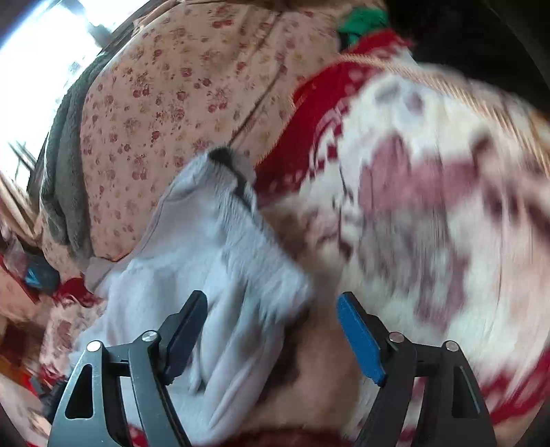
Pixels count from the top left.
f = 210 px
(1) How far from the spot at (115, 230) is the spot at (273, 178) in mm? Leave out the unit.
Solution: 523
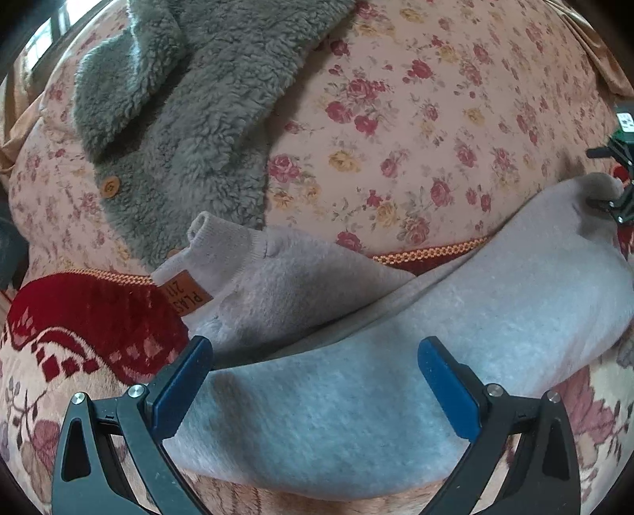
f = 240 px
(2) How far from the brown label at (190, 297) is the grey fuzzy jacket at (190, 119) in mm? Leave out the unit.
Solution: 145
